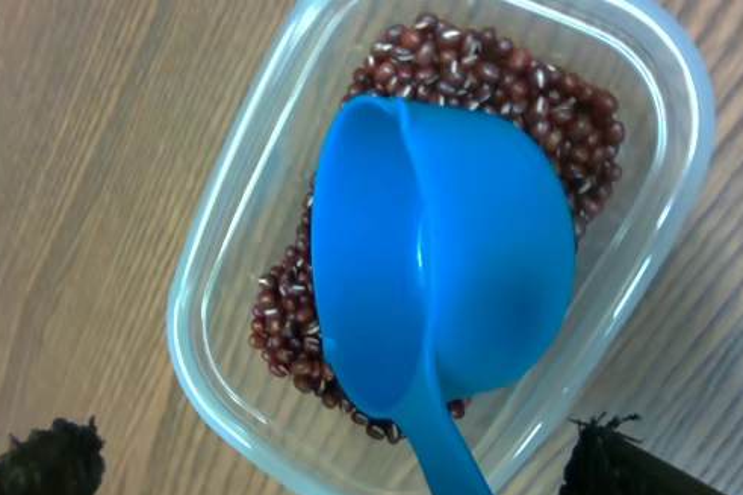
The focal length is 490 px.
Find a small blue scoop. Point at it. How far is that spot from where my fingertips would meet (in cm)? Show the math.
Where the fingertips would meet: at (338, 450), depth: about 9.5 cm
Small blue scoop: at (442, 236), depth: about 10.5 cm
Ahead = object depth - fingertip depth = 10.5 - 9.5 = 1.0 cm
Right of the fingertips: about 2.2 cm
Down from the fingertips: about -4.2 cm
Total distance = sqrt(ahead^2 + right^2 + down^2) = sqrt(1.0^2 + 2.2^2 + (-4.2)^2) = 4.8 cm
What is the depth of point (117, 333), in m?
0.26
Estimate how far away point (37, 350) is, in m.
0.28
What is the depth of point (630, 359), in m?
0.18
